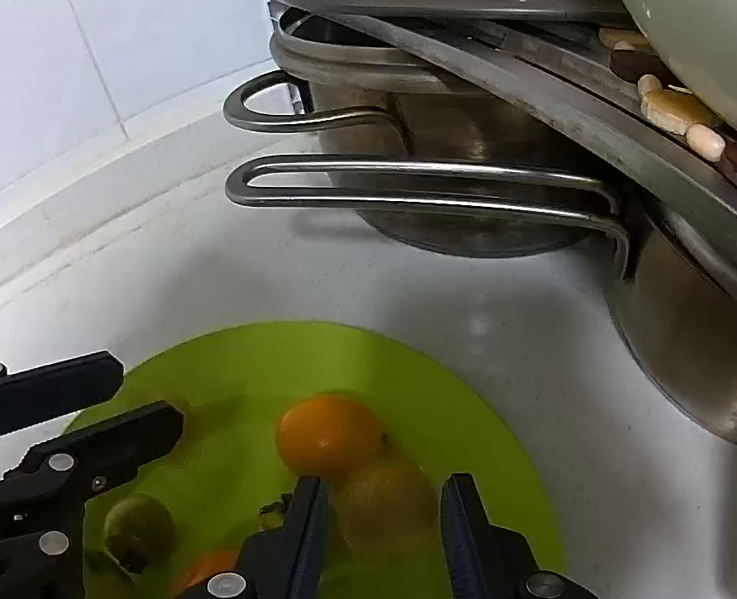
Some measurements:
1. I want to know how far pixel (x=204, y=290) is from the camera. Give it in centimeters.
Estimated at 27.5 centimeters.
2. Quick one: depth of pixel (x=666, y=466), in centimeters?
About 16.8 centimeters from the camera.
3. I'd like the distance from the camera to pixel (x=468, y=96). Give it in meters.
The camera is 0.179 meters from pixel (x=468, y=96).
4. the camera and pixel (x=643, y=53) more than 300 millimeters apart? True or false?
false
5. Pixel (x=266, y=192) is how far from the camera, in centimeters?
Around 20.0 centimeters.
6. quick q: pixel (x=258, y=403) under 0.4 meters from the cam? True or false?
true
